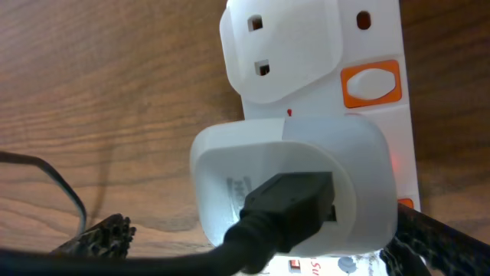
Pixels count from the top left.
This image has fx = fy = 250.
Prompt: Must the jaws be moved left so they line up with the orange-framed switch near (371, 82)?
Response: no

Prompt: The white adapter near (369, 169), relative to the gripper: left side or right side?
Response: right

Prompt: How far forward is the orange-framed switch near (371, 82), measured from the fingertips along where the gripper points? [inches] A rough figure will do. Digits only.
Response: 1

